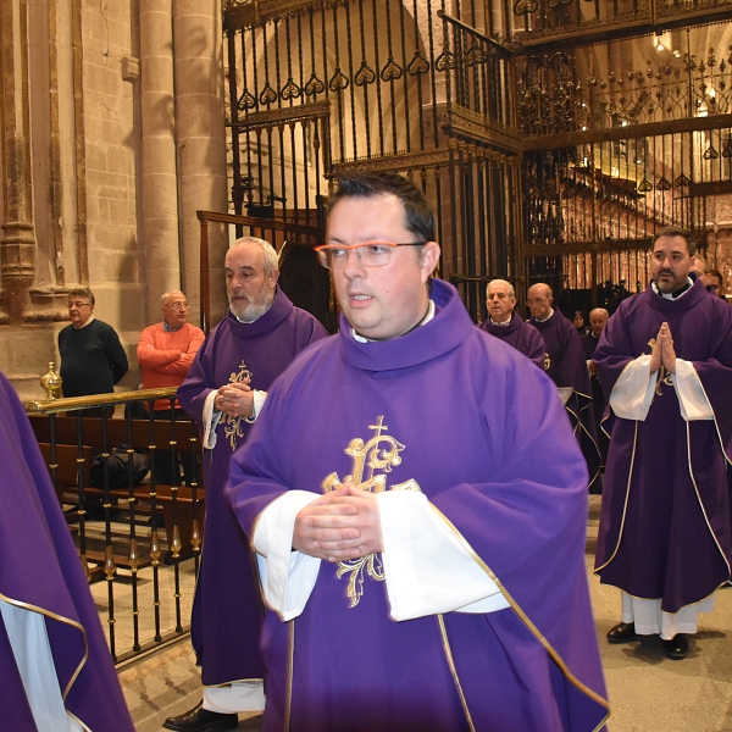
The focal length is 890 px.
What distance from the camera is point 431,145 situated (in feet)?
39.7

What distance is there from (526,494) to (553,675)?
494 millimetres

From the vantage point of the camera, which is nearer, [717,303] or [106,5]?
[717,303]

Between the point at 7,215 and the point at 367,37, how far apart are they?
7274 mm

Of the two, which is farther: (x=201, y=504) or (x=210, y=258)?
(x=210, y=258)

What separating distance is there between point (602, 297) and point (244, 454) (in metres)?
8.54

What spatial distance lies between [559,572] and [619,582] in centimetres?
291

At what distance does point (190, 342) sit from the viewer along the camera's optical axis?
7188 millimetres

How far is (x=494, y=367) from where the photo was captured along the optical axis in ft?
6.93

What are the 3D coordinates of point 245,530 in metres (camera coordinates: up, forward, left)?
(-0.41, 2.19, 0.30)

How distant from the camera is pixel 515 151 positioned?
772cm

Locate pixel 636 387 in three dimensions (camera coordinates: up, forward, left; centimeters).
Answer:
(-11, 464, -141)

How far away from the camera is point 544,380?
7.06 ft

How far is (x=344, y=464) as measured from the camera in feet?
6.96

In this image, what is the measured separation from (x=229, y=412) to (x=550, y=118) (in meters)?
5.97

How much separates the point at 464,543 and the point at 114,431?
4680 millimetres

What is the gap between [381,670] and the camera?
198 centimetres

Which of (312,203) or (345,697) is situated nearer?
(345,697)

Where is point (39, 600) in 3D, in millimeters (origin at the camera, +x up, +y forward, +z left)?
(-561, 2117, 780)

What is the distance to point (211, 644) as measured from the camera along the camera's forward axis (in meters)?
3.68

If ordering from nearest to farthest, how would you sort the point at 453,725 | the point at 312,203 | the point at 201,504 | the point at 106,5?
the point at 453,725 → the point at 201,504 → the point at 106,5 → the point at 312,203

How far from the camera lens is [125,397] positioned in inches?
167

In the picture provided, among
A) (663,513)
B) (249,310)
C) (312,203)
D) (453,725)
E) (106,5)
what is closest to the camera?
(453,725)
